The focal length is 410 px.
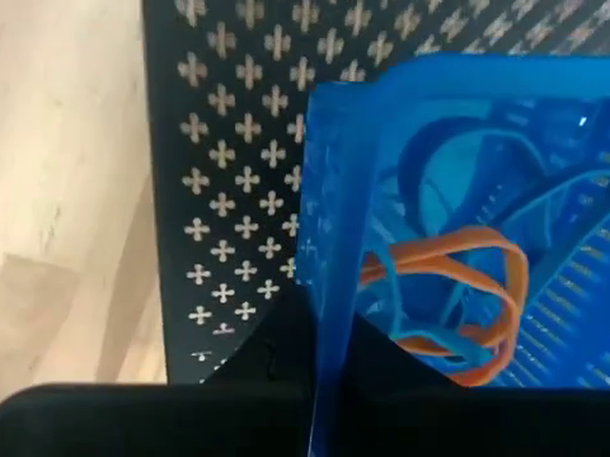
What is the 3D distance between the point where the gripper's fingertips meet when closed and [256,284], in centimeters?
3.4

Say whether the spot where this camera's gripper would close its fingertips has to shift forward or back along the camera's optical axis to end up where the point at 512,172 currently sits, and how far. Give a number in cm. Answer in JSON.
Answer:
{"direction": "forward", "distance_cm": 3.3}

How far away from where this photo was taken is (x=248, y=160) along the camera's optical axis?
12.2 centimetres

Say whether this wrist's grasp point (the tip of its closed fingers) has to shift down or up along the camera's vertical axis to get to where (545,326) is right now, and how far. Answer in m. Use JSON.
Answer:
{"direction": "down", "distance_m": 0.021}

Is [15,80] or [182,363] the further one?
[15,80]

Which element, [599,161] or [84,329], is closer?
[599,161]

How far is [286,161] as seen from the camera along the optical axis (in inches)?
4.94

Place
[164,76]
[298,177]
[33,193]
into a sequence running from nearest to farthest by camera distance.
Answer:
[164,76]
[298,177]
[33,193]

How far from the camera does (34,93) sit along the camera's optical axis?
215 mm

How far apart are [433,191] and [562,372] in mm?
97

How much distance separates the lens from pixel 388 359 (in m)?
0.067

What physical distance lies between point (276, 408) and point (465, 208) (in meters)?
0.126

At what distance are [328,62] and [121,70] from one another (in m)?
0.158

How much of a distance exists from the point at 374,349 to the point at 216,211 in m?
0.072

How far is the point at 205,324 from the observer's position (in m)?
0.138

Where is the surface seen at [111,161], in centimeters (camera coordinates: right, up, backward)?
(-11.7, 4.0, -23.9)

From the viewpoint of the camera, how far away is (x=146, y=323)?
0.930ft

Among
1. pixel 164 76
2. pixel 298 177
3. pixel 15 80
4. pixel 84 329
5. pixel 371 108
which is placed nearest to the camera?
pixel 371 108

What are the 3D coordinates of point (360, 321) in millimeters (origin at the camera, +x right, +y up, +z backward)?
(11, -18, -82)

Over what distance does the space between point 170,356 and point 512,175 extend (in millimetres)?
131

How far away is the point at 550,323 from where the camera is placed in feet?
0.571

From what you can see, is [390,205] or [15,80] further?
[15,80]

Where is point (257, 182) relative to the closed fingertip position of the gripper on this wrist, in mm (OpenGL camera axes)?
(-17, 33, -16)

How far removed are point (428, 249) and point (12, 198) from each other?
23.6 centimetres

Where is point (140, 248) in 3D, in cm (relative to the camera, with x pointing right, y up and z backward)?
(-10.8, -1.3, -26.3)

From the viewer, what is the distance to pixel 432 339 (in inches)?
5.77

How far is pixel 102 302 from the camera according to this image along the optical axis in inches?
10.60
